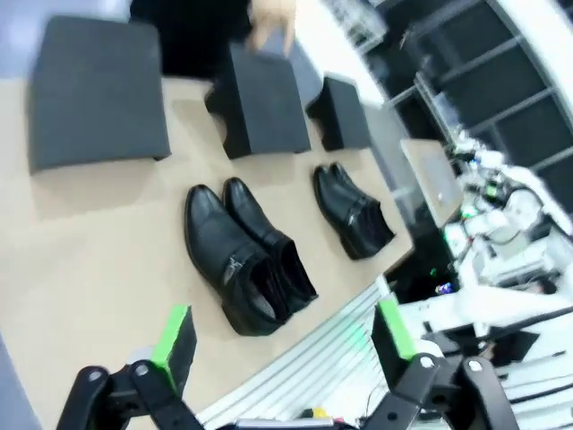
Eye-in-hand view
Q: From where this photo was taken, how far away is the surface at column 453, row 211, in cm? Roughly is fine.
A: 223 cm
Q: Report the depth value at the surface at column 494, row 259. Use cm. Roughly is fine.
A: 262 cm
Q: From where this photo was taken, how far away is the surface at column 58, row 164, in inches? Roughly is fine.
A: 13 in
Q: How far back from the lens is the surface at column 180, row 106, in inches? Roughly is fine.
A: 24 in
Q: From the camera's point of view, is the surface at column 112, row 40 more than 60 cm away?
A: no
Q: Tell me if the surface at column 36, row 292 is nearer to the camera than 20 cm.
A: no
